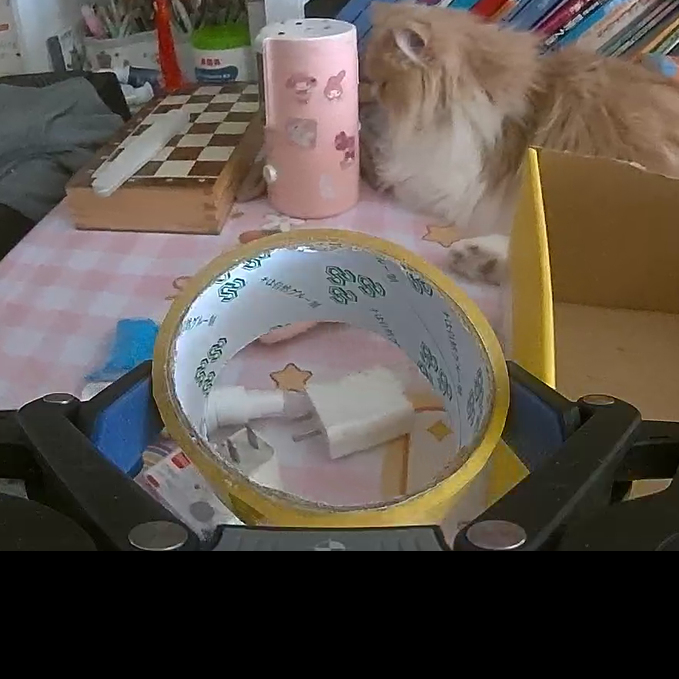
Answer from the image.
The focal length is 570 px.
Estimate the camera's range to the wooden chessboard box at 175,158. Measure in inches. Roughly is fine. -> 20 inches
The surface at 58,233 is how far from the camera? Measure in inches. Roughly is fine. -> 19 inches
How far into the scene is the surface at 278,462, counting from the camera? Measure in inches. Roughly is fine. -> 11 inches
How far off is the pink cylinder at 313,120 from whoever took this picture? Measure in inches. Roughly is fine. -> 18 inches
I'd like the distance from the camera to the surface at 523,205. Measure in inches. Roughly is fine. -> 12 inches
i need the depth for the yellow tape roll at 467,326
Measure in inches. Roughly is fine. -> 5 inches
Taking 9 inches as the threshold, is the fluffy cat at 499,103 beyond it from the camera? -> Yep
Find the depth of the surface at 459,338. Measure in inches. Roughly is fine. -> 5 inches
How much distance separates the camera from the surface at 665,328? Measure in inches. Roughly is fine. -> 14 inches
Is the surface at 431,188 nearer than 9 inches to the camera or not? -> Nope
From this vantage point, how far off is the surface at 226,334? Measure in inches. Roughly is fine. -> 6 inches
